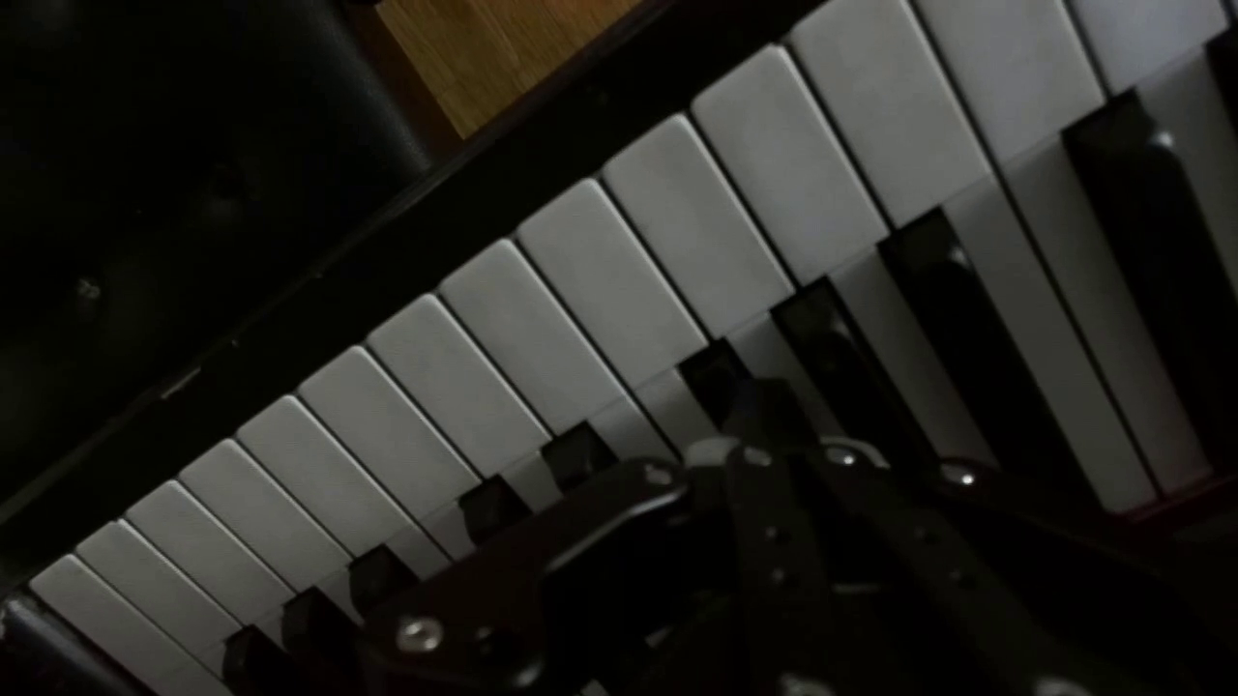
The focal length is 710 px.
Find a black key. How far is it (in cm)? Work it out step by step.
Location: (715, 371)
Opposite edges: (695, 398), (744, 365)
Size in the image = √((744 - 695)² + (398 - 365)²) = 59 px
True size ≈ 1.4 cm
Depth = focal length × true size / size in the image = 710 × 1.4 / 59 = 16.8 cm
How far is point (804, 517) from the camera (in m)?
0.101
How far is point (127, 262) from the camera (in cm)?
47.5
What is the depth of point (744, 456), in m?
0.127
